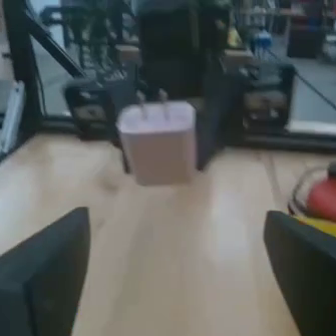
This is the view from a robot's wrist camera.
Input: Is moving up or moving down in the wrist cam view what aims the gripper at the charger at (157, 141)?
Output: Shift up.
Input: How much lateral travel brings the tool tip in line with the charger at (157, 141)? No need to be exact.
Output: Something like 9 millimeters to the left.
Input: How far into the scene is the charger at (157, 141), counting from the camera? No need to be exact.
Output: It's roughly 185 millimeters from the lens.
